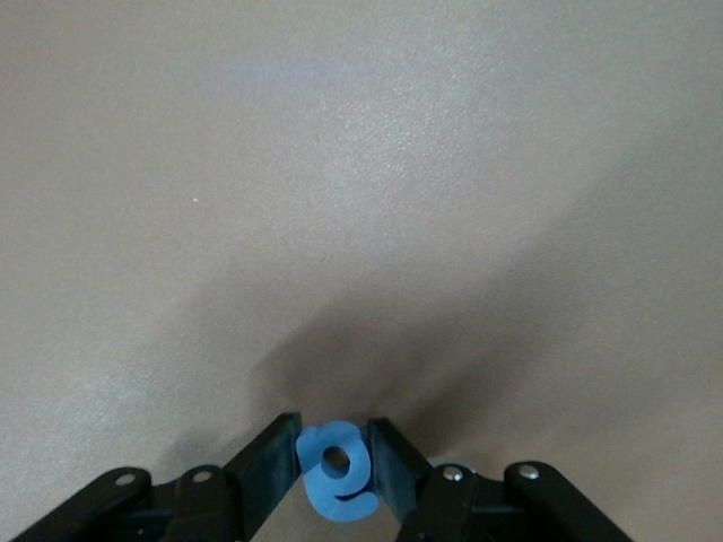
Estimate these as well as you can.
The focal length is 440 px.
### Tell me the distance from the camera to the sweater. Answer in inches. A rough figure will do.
sweater not visible

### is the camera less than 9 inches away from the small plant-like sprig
not in the image

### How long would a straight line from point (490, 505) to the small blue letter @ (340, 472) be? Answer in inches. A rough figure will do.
2

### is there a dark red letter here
no

